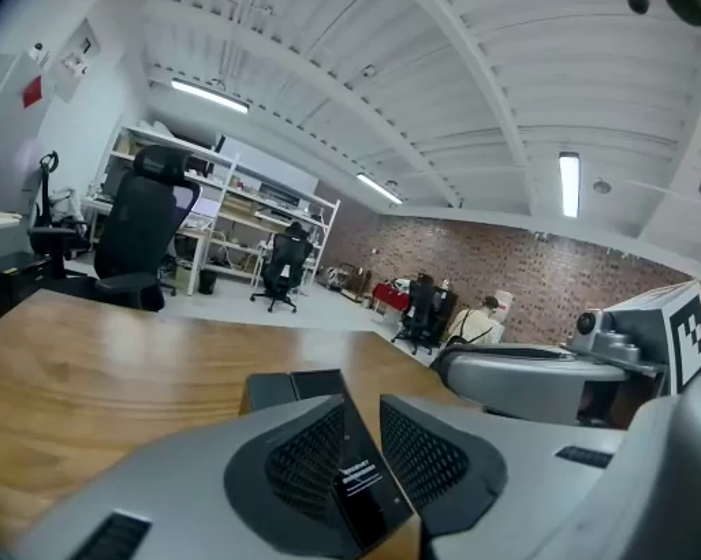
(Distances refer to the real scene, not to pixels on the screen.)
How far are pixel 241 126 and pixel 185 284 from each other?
2.871 meters

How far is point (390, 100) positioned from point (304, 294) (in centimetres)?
347.2

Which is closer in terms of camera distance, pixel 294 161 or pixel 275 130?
pixel 275 130

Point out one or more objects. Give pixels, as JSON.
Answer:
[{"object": "telephone", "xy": [364, 480]}]

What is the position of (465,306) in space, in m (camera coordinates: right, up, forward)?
(1.987, -0.458, 3.245)

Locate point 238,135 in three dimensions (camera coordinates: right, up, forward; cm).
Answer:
(-203.1, 257.7, 306.3)

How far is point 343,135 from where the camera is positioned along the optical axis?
3114 millimetres

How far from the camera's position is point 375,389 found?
16.02 inches

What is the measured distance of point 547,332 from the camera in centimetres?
216.8

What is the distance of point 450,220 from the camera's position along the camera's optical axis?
12.555 feet

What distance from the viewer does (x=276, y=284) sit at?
2.617 meters

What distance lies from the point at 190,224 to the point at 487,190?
437.9cm

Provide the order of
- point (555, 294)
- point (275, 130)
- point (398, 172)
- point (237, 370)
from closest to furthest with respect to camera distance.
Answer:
point (237, 370) < point (555, 294) < point (275, 130) < point (398, 172)

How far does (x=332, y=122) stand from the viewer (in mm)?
2797

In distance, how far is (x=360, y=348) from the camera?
1.945 feet

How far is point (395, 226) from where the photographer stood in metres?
4.944

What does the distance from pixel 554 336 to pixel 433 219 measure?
10.312 feet

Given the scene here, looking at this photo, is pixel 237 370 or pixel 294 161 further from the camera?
pixel 294 161
